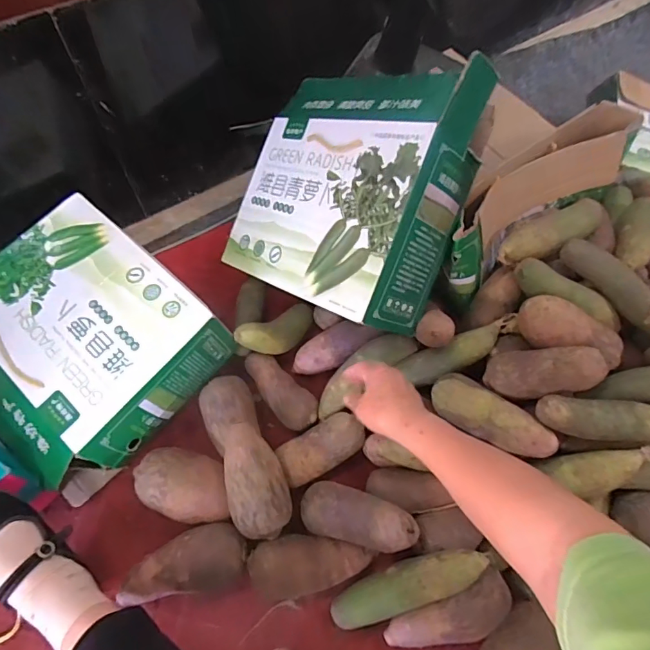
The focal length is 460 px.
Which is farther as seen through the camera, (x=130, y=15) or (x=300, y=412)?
(x=130, y=15)

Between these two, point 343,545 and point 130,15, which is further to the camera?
point 130,15

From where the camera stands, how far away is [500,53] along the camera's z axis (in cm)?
124.0

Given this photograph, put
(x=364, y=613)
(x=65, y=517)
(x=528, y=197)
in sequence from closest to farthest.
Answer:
(x=364, y=613) < (x=65, y=517) < (x=528, y=197)

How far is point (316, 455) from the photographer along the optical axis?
689 mm

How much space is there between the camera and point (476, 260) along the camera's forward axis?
724 mm

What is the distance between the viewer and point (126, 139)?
2.750 feet

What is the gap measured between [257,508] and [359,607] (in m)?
0.194

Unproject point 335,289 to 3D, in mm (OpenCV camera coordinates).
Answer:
(15, -49, 641)

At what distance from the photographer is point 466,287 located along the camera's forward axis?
0.757m

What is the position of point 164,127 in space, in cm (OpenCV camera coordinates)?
(-30.0, -37.0, 85.9)

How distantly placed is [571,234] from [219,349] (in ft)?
1.897

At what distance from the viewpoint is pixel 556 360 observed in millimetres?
625

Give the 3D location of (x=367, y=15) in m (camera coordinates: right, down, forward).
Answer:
(0.089, -0.647, 0.959)

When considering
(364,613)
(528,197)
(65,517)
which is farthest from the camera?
(528,197)

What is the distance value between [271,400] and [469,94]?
51.6 cm

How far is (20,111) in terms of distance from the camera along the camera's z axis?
2.964 feet

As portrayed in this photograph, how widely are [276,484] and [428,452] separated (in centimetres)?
27.4

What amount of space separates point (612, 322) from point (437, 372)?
0.899 feet

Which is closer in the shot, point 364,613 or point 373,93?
point 364,613

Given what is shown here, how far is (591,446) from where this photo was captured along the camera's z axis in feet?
2.103

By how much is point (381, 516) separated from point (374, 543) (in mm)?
34

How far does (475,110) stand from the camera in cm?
59.3
